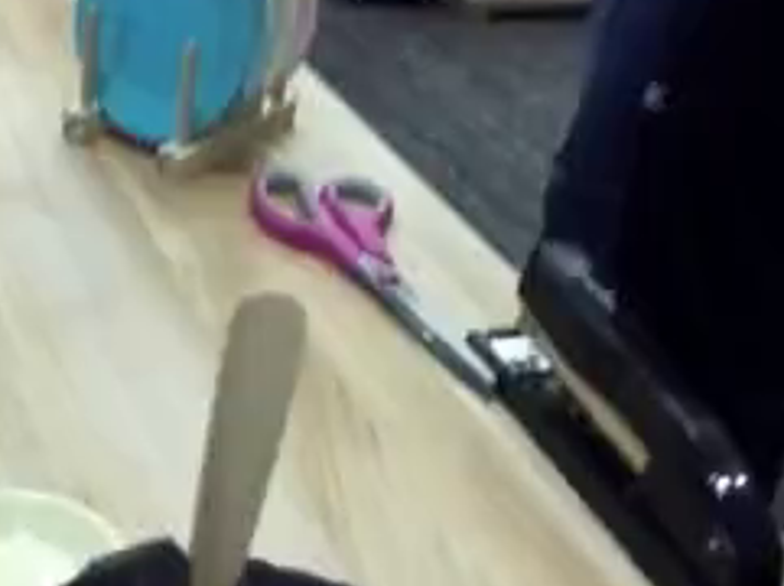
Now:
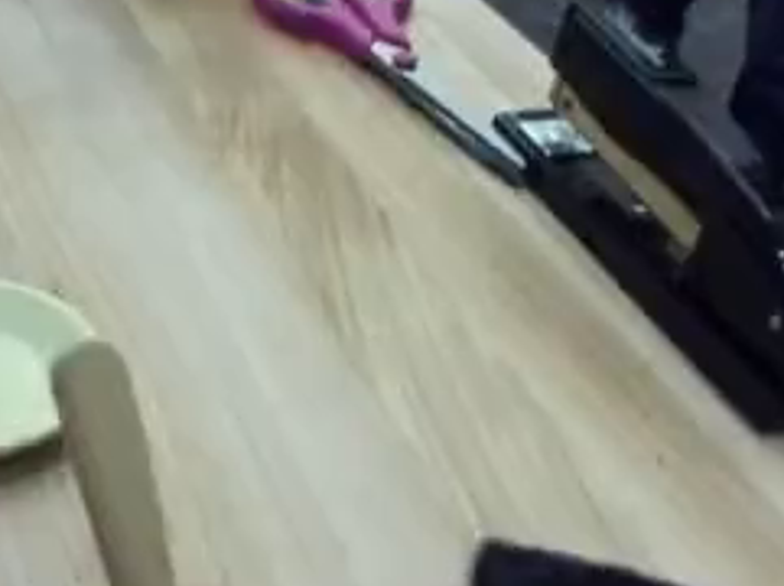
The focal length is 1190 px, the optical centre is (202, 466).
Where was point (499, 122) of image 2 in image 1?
[471, 338]
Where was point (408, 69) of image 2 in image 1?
[392, 284]
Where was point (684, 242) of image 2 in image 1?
[635, 464]
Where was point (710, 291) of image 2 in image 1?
[657, 510]
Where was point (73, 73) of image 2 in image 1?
[92, 281]
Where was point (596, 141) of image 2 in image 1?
[559, 368]
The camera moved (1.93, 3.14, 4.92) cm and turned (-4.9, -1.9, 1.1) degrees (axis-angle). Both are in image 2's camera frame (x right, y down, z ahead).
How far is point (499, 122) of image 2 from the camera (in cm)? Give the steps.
Same point in image 1: (471, 338)
Lens distortion: small
Corrected for the turn = (471, 338) rotated by (4.9, 1.9, -1.1) degrees = (513, 227)
Parallax in y = 227 − 122 = 105 px
Pixels from centre = 227 − 466 = -239 px
Depth = (focal length × move down − pixels from centre × move ahead) / parallax = (1190 × 3.14 − (-239) × 4.92) / 105 = (3736.6 − (-1175.88)) / 105 = 4912.48 / 105 = 46.8 cm
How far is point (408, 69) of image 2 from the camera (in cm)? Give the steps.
Same point in image 1: (392, 284)
Lens distortion: small
Corrected for the turn = (392, 284) rotated by (4.9, 1.9, -1.1) degrees = (432, 173)
Parallax in y = 173 − 69 = 104 px
Pixels from centre = 173 − 466 = -293 px
Depth = (focal length × move down − pixels from centre × move ahead) / parallax = (1190 × 3.14 − (-293) × 4.92) / 104 = (3736.6 − (-1441.56)) / 104 = 5178.16 / 104 = 49.8 cm
